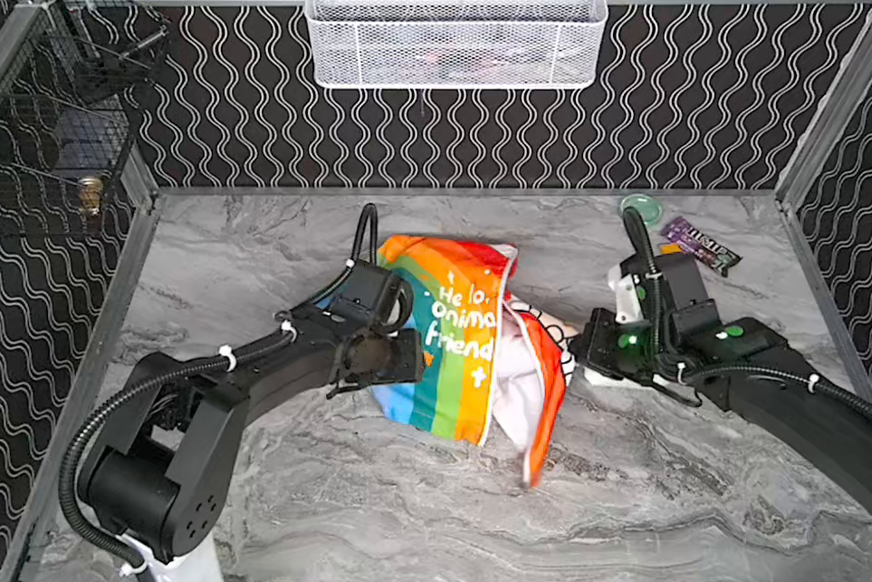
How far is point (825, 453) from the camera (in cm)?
60.1
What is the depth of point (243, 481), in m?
0.892
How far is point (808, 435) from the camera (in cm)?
52.6
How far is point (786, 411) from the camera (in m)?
0.541
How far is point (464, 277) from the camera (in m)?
0.979
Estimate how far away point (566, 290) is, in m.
1.092
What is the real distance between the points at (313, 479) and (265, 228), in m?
0.463
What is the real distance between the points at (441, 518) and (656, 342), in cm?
37.7
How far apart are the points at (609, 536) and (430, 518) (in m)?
0.227
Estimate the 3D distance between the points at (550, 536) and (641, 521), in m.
0.120
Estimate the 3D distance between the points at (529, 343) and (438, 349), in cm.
12.9
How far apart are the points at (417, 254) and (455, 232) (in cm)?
15.4
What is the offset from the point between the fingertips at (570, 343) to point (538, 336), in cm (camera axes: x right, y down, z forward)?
-3.9, -0.6, 1.7
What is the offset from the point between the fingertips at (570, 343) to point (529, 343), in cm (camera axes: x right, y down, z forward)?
-5.0, 0.3, 2.3
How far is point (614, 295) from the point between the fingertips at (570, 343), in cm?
10.0
